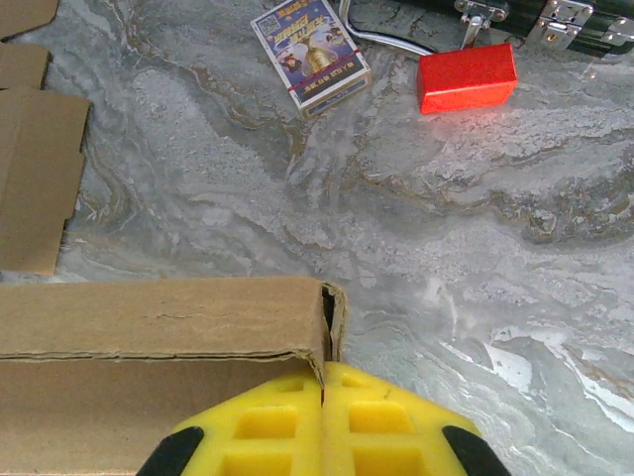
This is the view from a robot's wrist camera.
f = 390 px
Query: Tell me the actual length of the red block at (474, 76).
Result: 63 mm
